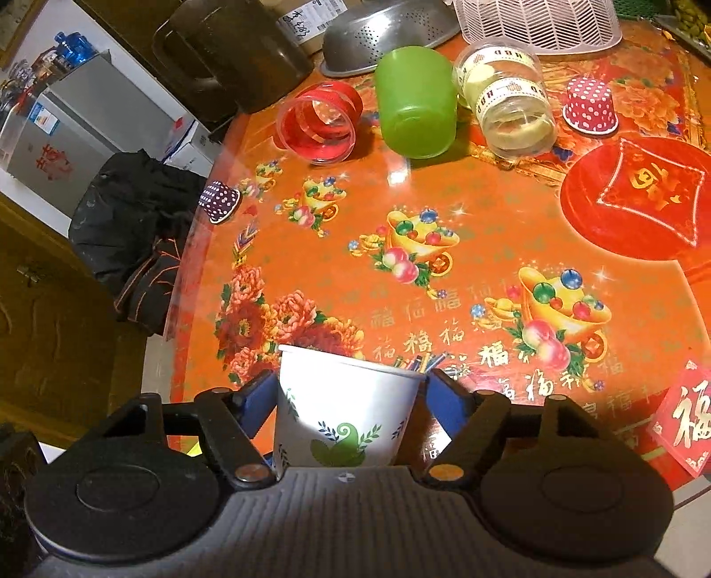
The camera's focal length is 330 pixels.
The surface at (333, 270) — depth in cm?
24.6
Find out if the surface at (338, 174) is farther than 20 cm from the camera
Yes.
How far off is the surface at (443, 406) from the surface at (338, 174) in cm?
24.6
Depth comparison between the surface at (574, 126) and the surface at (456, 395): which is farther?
surface at (574, 126)
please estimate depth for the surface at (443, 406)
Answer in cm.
10.9
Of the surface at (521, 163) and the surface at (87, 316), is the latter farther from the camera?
Yes.
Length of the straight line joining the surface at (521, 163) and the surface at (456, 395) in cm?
19.0
